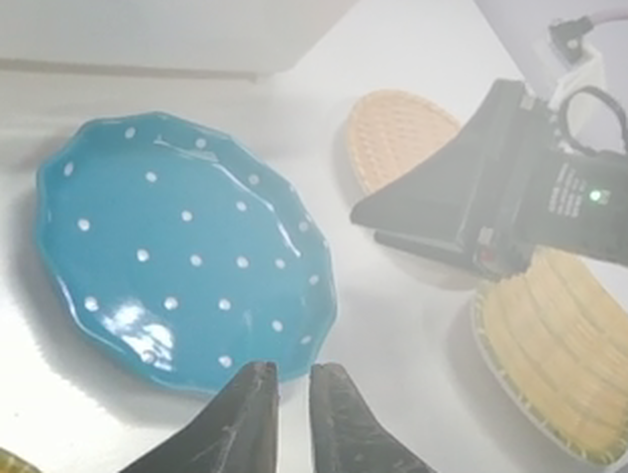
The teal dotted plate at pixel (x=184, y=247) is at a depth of 19.2 inches.
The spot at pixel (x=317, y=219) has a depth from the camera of 22.8 inches.
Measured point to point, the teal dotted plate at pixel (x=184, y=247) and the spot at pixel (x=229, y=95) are 6.2 inches apart.
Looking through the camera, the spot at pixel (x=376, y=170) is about 24.6 inches away.
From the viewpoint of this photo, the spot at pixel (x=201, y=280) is 18.9 inches away.
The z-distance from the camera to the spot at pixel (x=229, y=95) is 23.5 inches.
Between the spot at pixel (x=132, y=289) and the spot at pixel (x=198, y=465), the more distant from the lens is the spot at pixel (x=132, y=289).
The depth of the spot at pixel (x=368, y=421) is 4.2 inches.
